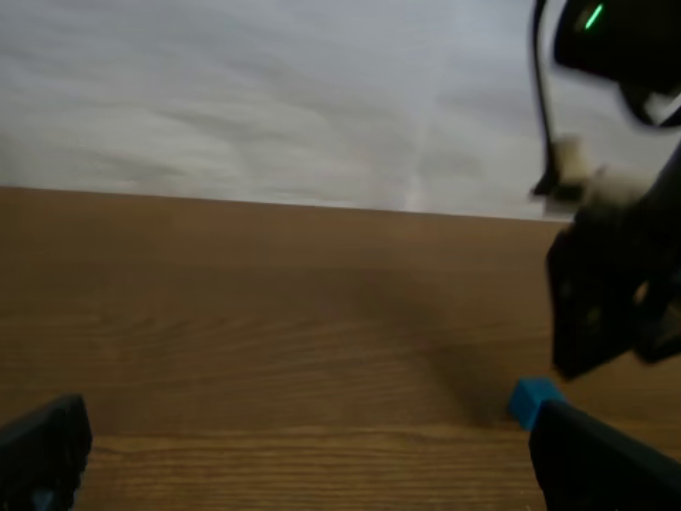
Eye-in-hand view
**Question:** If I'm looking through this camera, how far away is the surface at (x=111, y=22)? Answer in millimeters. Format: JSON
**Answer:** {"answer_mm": 492}

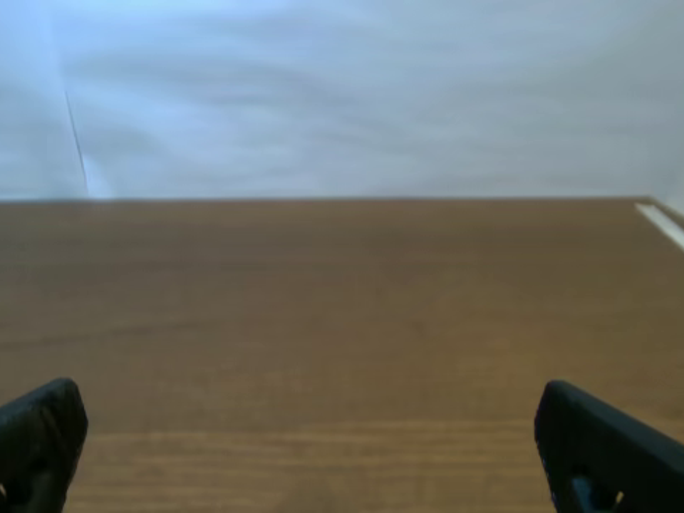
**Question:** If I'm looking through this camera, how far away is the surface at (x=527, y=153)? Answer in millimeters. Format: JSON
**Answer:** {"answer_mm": 661}

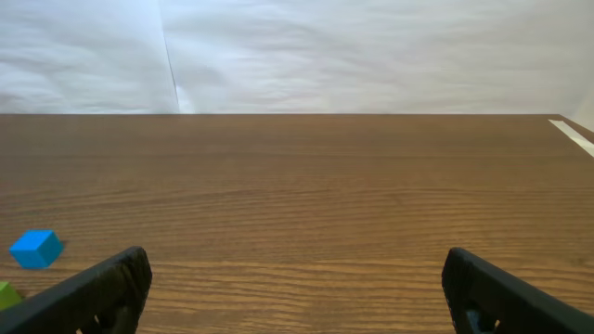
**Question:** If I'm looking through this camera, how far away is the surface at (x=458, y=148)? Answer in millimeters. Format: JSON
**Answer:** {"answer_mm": 516}

